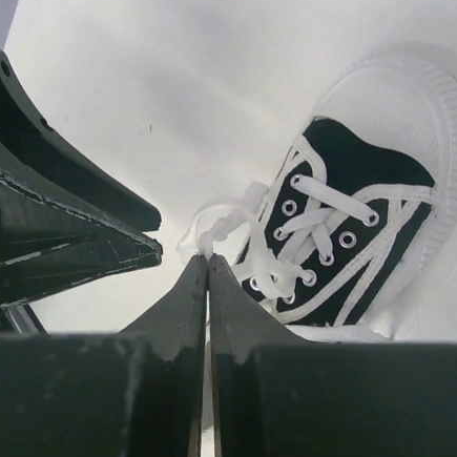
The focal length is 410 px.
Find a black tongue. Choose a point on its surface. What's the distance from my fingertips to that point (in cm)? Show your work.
Where the fingertips would meet: at (208, 265), depth ≈ 14.9 cm
Black tongue: at (356, 164), depth ≈ 21.5 cm
Ahead = object depth - fingertip depth = 21.5 - 14.9 = 6.6 cm
Right of the fingertips ≈ 7.7 cm
Down from the fingertips ≈ -4.5 cm
Total distance = sqrt(ahead^2 + right^2 + down^2) = sqrt(6.6^2 + 7.7^2 + (-4.5)^2) = 11.1 cm
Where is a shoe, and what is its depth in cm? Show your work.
Location: (361, 206)
Edges: (294, 141), (435, 255)
Apparent size = sqrt((435 - 294)^2 + (255 - 141)^2) = 181 px
Real size ≈ 9.7 cm
Distance = focal length * real size / apparent size = 410 * 9.7 / 181 = 22.0 cm
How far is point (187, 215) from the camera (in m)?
0.339
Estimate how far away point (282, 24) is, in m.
0.285
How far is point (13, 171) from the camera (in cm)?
16.7
